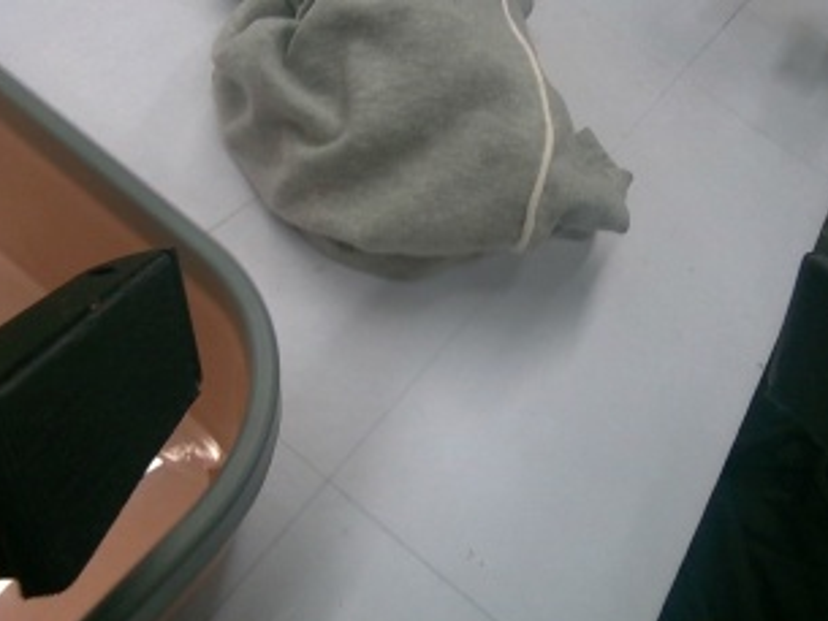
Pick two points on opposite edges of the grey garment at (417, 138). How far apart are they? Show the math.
Actual size ≈ 13.9 cm
Edges: (226, 138), (593, 138)
Apparent size = 593 - 226 = 367 px
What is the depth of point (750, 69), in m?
0.36
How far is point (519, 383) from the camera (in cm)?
21.2
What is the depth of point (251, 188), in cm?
22.6
